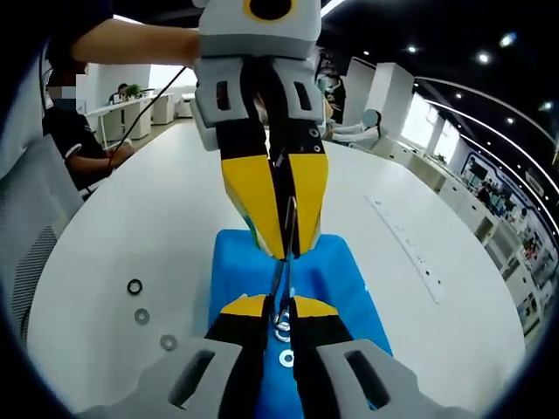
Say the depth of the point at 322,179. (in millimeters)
86 mm

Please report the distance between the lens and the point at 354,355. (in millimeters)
49 mm

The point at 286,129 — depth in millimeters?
87 mm

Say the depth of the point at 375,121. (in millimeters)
1795 mm

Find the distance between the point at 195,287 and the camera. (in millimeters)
155 mm

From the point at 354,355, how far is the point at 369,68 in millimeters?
5257 mm

